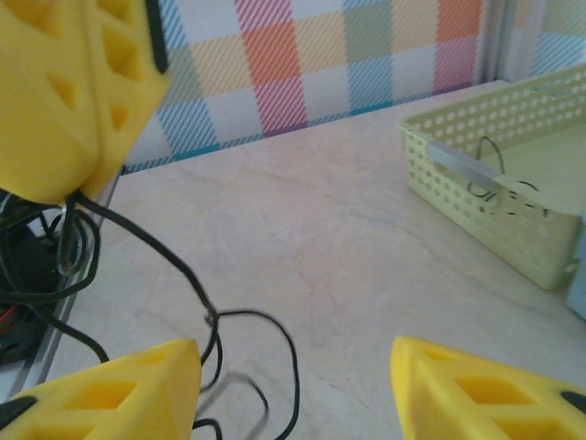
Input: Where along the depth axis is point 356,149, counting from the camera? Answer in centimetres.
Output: 52.5 cm.
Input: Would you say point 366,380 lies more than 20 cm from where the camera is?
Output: Yes.
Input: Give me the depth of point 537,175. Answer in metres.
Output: 0.396 m.
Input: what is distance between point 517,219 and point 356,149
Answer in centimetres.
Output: 28.4 cm.
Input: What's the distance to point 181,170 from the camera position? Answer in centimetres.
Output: 57.3 cm.
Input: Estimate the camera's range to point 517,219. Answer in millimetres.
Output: 271 mm.
